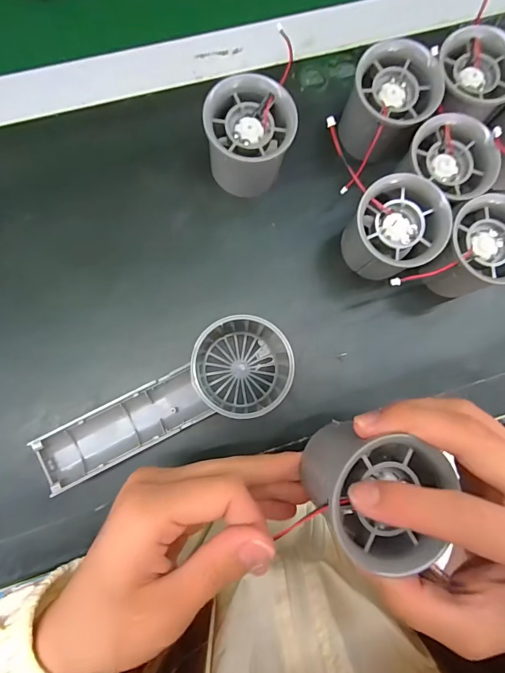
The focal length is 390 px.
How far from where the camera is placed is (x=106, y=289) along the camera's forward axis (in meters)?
0.270

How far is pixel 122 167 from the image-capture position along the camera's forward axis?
281mm

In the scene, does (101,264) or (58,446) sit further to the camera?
(101,264)

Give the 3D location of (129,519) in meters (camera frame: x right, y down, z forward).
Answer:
(-0.050, 0.074, 0.157)

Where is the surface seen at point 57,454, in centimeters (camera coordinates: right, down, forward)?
(-11.7, 7.1, 23.1)

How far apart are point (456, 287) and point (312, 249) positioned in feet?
0.362

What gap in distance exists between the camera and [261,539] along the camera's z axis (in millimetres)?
156

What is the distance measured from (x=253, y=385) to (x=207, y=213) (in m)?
0.129

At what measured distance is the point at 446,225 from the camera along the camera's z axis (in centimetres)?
23.5

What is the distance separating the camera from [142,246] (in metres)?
0.276

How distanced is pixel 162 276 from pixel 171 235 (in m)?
0.030

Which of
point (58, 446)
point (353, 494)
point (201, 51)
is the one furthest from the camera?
point (201, 51)

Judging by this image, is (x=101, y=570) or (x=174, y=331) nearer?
(x=101, y=570)

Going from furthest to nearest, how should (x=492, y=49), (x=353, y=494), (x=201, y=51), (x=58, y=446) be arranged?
(x=201, y=51) → (x=492, y=49) → (x=58, y=446) → (x=353, y=494)

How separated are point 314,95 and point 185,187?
0.402 ft

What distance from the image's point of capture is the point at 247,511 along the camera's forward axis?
16.7 cm

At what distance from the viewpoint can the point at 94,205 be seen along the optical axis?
0.274m

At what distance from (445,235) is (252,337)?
0.448 feet

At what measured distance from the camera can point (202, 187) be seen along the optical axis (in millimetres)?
283

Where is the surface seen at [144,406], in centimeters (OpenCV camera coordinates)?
(-6.7, 4.3, 23.9)

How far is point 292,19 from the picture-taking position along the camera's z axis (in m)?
0.303

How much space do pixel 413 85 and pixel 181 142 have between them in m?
0.163
